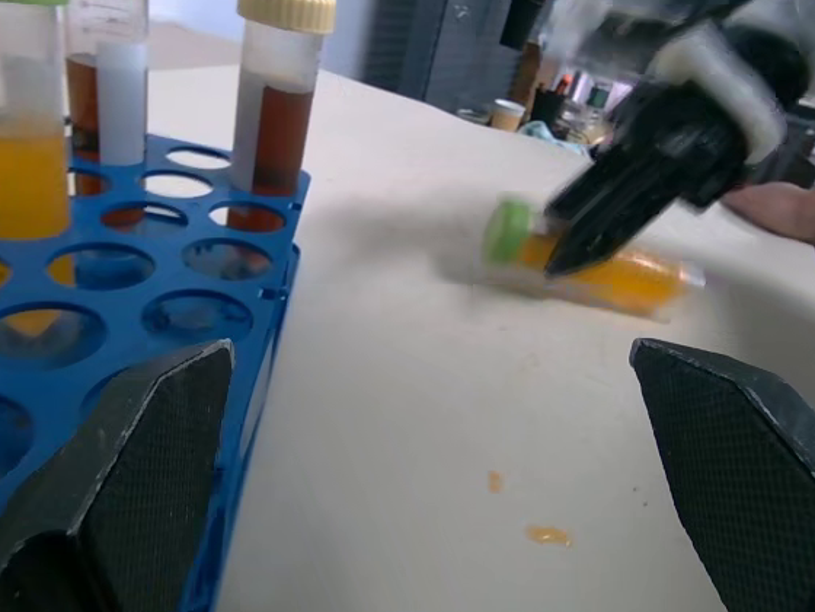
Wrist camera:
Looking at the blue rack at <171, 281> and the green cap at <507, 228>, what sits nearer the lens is the blue rack.
